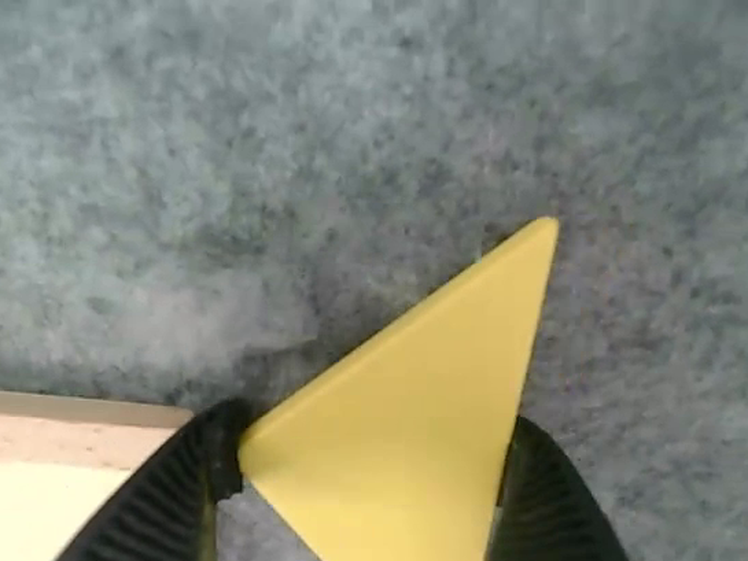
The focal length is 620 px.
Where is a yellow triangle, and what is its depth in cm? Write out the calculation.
Pixel: (380, 460)
Opposite edges: (296, 395), (507, 444)
Size in pixels = √((507 - 296)² + (444 - 395)²) = 217 px
Actual size ≈ 3.9 cm
Depth = focal length · actual size / size in pixels = 620 · 3.9 / 217 = 11.1 cm
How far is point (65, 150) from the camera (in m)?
0.103
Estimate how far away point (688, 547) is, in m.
0.129
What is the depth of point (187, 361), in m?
0.117
